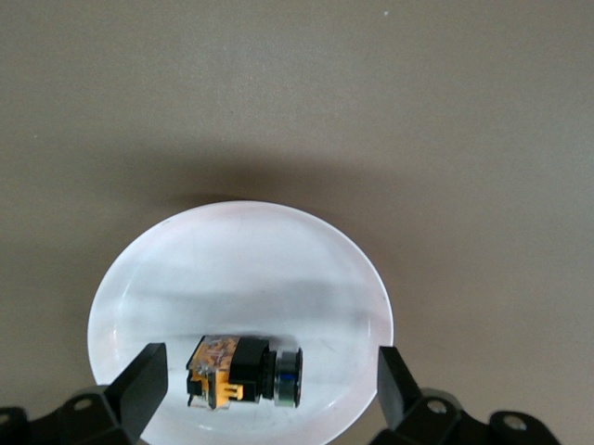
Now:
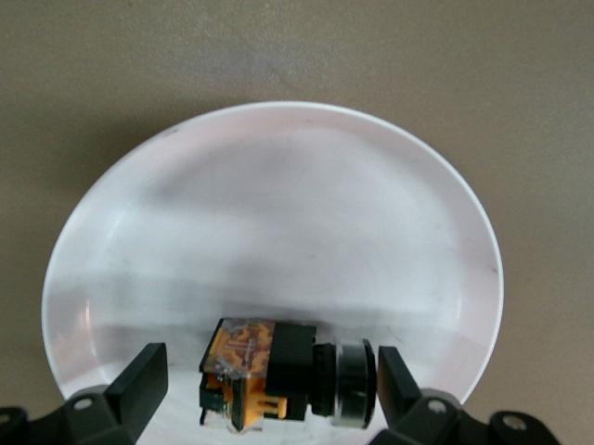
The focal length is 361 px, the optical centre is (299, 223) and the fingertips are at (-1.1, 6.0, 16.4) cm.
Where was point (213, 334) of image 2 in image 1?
[197, 345]
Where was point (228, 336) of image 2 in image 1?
[207, 347]
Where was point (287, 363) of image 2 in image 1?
[243, 364]
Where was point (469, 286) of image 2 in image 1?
[370, 309]
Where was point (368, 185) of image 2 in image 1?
[298, 245]
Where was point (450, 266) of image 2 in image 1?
[358, 296]
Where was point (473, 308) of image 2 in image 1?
[376, 324]
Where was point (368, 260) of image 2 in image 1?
[303, 293]
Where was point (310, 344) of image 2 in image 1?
[260, 351]
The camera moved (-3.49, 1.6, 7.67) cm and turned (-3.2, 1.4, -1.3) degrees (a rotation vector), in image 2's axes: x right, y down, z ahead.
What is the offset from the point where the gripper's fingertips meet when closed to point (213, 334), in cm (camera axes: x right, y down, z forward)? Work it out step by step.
Same point in image 1: (197, 345)
Lens distortion: small
Corrected for the turn = (197, 345) rotated by (3.2, -1.4, 1.3) degrees = (187, 321)
Parallax in x = 187 - 213 = -26 px
Pixels from centre = 187 - 299 = -112 px
Depth = (focal length × move right - pixels from centre × move ahead) / parallax = (361 × (-3.49) - (-112) × 7.67) / (-26) = (-1259.89 - (-859.04)) / (-26) = -400.85 / (-26) = 15.4 cm
Right of the camera = (x - centre x) × depth / focal length = (213 - 299) × 15.4 / 361 = -3.7 cm
Down from the camera = (y - centre y) × depth / focal length = (334 - 223) × 15.4 / 361 = 4.7 cm
From the fingertips = (right, down, depth) - fingertips = (-3.7, 4.7, 15.4) - (-1.1, 6.0, 16.4) = (-2.6, -1.3, -1.0) cm
Between the fingers? maybe
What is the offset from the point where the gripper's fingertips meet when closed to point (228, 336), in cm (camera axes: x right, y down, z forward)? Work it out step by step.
Same point in image 1: (207, 347)
Lens distortion: small
Corrected for the turn = (207, 347) rotated by (3.2, -1.4, 1.3) degrees = (197, 323)
Parallax in x = 197 - 228 = -31 px
Pixels from centre = 197 - 299 = -102 px
Depth = (focal length × move right - pixels from centre × move ahead) / parallax = (361 × (-3.49) - (-102) × 7.67) / (-31) = (-1259.89 - (-782.34)) / (-31) = -477.55 / (-31) = 15.4 cm
Right of the camera = (x - centre x) × depth / focal length = (228 - 299) × 15.4 / 361 = -3.0 cm
Down from the camera = (y - centre y) × depth / focal length = (336 - 223) × 15.4 / 361 = 4.8 cm
From the fingertips = (right, down, depth) - fingertips = (-3.0, 4.8, 15.4) - (-1.1, 6.0, 16.4) = (-1.9, -1.2, -1.0) cm
Between the fingers? maybe
